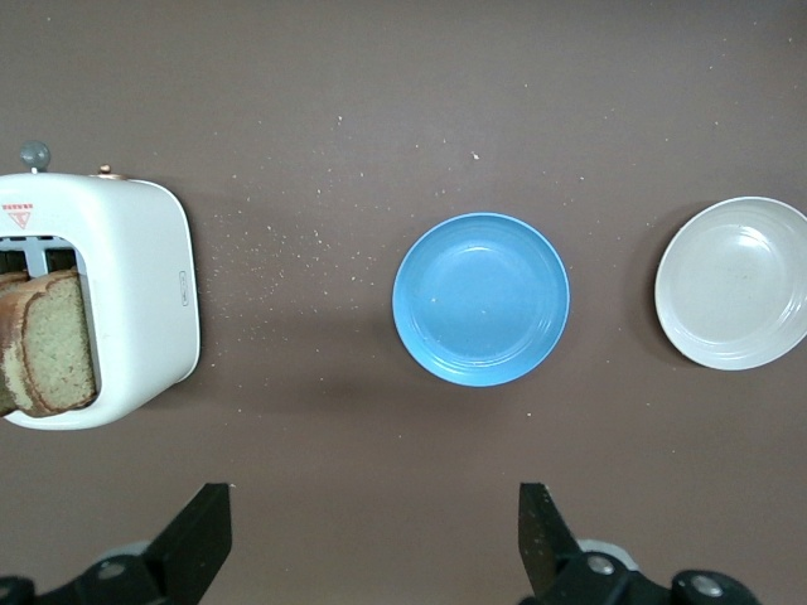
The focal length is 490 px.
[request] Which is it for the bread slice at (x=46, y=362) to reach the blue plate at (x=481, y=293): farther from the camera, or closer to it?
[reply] Farther
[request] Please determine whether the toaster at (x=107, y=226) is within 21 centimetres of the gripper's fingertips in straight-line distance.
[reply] No
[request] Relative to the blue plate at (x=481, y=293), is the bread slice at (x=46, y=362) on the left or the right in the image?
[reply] Left
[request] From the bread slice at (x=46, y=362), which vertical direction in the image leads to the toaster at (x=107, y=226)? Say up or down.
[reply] Up
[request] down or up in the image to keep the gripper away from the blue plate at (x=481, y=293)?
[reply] Down
